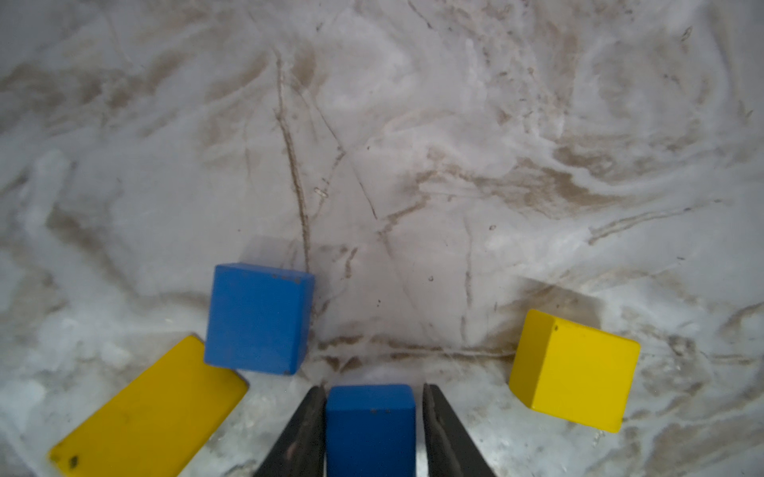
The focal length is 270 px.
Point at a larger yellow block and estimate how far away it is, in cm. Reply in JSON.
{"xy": [571, 376], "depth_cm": 8.8}
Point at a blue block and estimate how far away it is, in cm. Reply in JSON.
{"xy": [261, 300], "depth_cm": 8.6}
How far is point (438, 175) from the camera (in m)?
0.102
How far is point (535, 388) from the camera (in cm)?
8.8
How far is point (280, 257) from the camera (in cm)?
10.1
